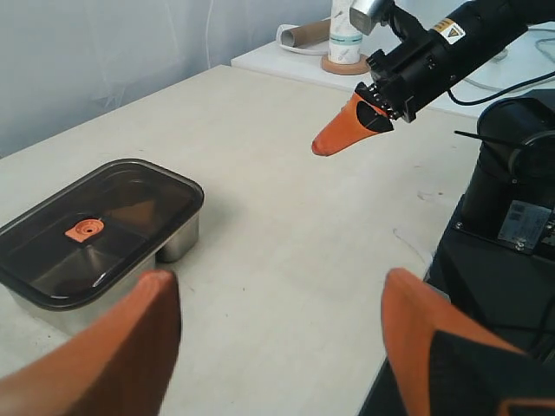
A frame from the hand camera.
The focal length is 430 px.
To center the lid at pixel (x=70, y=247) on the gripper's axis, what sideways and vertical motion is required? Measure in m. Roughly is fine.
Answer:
You'd move 0.22 metres to the left and 0.15 metres down.
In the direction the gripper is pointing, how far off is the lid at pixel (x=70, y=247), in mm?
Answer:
About 310 millimetres along the axis.
